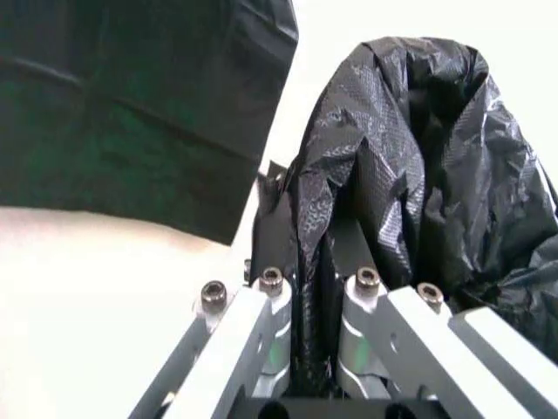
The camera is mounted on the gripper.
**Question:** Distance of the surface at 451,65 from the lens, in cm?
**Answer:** 14.4cm

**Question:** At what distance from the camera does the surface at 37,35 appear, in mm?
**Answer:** 238mm

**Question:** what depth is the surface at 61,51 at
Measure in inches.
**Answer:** 9.9in

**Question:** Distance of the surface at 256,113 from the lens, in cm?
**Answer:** 35.7cm

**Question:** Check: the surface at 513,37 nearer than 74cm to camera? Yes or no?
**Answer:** yes

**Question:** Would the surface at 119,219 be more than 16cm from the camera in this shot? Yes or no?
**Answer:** yes

